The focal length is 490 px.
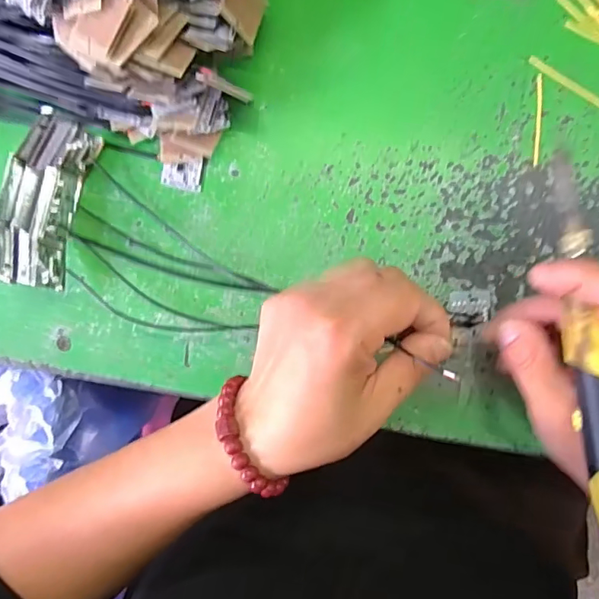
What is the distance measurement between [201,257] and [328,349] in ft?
0.47

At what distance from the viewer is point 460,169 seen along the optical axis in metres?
0.30

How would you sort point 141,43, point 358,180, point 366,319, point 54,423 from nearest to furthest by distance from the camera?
point 366,319
point 141,43
point 358,180
point 54,423

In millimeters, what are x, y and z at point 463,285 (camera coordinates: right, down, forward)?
(104, -8, 300)

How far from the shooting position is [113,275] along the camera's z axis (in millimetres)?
331

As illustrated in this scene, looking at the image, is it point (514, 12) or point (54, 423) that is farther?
point (54, 423)

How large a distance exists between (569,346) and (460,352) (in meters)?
0.09

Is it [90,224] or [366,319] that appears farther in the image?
[90,224]

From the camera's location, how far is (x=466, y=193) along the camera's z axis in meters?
0.30

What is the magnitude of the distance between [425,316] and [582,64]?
20.1 cm

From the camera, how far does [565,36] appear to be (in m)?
0.30

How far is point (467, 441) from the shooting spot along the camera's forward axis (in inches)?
11.65

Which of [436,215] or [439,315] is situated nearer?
[439,315]

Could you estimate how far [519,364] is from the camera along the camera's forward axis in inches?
8.97

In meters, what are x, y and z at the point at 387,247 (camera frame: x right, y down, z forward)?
(0.057, -0.031, 0.306)

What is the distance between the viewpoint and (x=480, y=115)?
302mm

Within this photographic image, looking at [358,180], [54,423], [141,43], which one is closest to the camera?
[141,43]

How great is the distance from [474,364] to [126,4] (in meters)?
0.27

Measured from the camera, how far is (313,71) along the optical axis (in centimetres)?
32.1

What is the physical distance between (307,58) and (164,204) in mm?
126

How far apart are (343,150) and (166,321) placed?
154mm

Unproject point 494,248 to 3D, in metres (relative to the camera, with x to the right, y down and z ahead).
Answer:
(0.122, -0.031, 0.297)

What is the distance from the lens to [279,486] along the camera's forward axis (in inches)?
9.48
